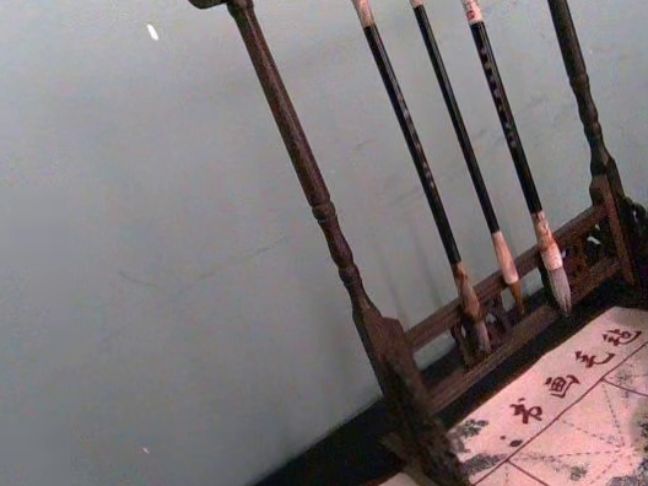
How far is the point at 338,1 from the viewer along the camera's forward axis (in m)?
0.37

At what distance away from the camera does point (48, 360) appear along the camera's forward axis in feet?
1.07

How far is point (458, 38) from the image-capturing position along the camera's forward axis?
41.6 centimetres

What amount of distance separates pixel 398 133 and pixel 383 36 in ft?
0.26

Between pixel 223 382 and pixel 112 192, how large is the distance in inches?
6.62

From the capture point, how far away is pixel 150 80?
0.32m

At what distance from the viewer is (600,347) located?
1.073ft

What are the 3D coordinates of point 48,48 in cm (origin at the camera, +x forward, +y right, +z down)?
(29.4, -17.3, -12.2)

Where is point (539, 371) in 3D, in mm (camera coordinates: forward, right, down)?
(331, 146, 87)

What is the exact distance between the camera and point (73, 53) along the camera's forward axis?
30.0cm

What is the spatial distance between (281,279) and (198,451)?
152 mm

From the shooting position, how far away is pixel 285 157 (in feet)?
1.21

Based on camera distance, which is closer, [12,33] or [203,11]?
[12,33]

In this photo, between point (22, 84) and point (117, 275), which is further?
point (117, 275)

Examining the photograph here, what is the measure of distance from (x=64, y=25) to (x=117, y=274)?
165 mm

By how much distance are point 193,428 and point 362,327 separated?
7.36 inches

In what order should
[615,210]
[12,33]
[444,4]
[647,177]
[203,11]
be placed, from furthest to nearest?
1. [647,177]
2. [444,4]
3. [615,210]
4. [203,11]
5. [12,33]

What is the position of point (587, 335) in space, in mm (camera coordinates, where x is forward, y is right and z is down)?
(340, 183, 64)

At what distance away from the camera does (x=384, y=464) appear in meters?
0.35

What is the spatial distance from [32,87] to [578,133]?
0.48m

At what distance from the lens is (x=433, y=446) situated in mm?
274

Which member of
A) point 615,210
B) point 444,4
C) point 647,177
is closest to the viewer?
point 615,210

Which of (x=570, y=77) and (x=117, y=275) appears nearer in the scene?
(x=117, y=275)
